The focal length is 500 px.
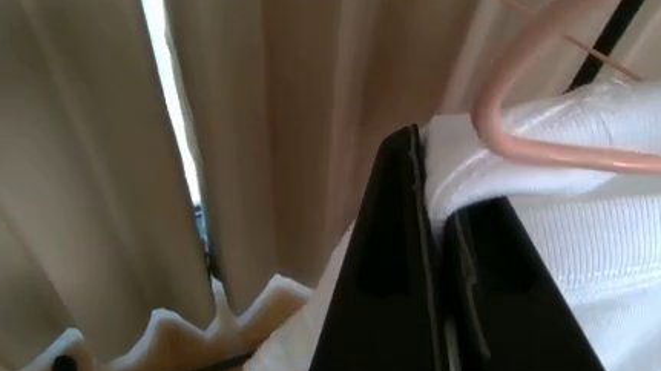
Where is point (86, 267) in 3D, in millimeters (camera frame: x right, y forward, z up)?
(-402, 885, -135)

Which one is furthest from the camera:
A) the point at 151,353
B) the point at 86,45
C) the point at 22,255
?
the point at 151,353

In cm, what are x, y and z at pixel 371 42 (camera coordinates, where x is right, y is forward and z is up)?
(5.7, 66.9, 19.5)

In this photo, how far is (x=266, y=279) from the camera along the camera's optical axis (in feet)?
3.785

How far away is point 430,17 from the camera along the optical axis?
25.65 inches

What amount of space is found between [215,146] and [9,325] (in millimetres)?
560

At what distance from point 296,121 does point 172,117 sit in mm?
174

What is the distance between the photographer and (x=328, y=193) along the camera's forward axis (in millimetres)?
918

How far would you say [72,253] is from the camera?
84.4 cm

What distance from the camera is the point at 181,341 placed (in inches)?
46.42

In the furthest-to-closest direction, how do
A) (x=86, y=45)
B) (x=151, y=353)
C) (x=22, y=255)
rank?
(x=151, y=353) → (x=22, y=255) → (x=86, y=45)

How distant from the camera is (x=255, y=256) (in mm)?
1050

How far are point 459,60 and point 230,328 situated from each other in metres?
0.821

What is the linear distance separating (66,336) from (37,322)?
0.114 m

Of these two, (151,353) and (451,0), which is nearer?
(451,0)

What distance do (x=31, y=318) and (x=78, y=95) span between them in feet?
1.838

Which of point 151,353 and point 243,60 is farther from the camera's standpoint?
point 151,353

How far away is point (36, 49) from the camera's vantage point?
1.848 ft

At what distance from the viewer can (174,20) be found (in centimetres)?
57.9

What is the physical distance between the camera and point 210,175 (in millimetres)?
802

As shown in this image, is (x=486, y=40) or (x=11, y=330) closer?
(x=486, y=40)

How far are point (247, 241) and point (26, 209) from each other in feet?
1.207

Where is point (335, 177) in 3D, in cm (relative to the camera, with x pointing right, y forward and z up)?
(1.0, 88.3, 1.6)
